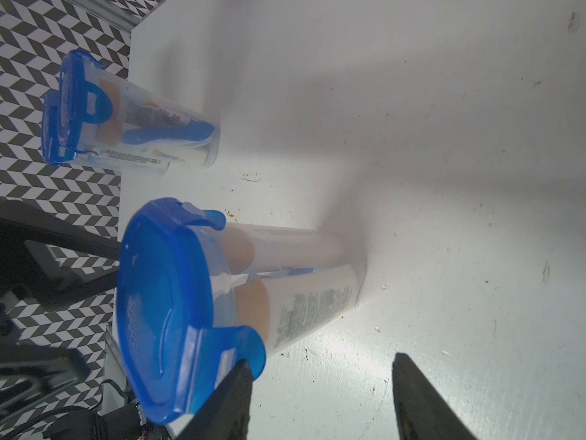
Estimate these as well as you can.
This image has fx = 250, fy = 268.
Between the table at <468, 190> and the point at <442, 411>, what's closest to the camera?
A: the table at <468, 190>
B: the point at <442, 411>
B
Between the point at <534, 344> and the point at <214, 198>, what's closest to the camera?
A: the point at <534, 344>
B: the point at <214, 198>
A
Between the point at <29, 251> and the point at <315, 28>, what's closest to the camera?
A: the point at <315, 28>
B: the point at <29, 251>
B
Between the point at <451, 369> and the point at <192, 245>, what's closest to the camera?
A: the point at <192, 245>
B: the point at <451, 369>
A
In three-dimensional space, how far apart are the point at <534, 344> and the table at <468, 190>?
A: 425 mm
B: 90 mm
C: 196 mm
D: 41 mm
B
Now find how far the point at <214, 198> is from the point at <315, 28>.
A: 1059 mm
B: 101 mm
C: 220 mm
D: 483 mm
C
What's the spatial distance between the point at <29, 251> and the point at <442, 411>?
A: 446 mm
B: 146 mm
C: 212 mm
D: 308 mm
C
